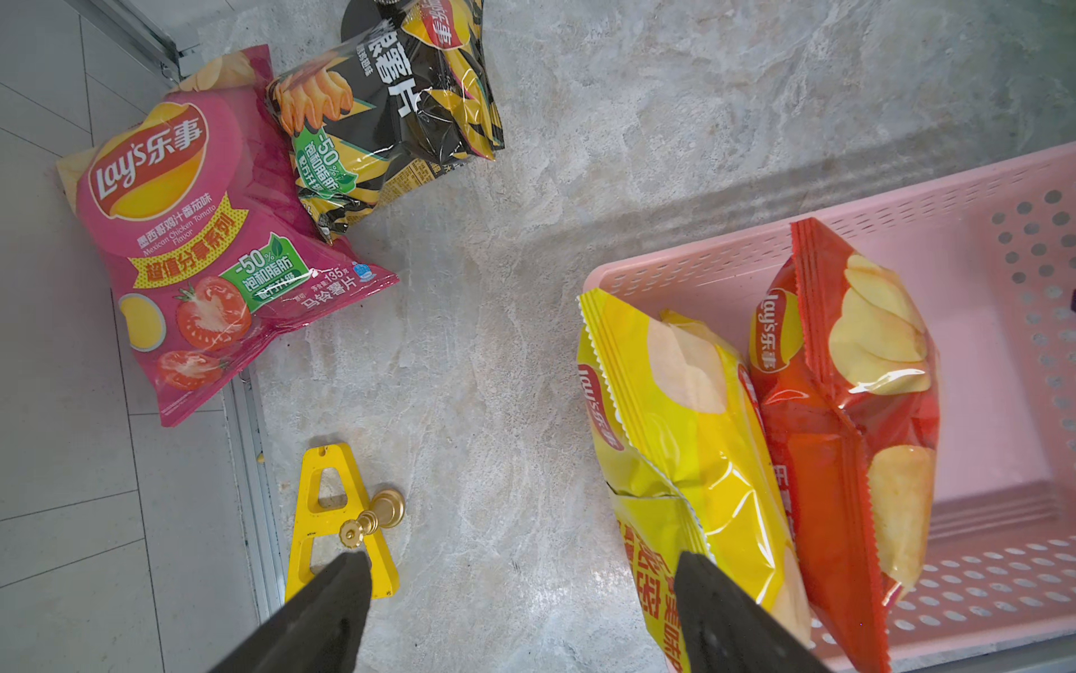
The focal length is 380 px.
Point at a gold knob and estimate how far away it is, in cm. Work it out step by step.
Position in the image: (383, 515)
Edges: (345, 546), (402, 495)
Apparent size = √((402 - 345)² + (546 - 495)²) = 76 px
True size ≈ 6.0 cm
Distance from the camera = focal length · true size / apparent size = 380 · 6.0 / 76 = 30.0 cm
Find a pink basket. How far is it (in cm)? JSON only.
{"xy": [954, 246], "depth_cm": 31.0}
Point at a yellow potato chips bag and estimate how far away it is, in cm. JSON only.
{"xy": [667, 384], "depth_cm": 15.3}
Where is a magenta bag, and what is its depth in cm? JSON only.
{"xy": [226, 272], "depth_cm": 28.0}
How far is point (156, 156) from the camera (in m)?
0.276
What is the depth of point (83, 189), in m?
0.282
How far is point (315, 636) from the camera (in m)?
0.071
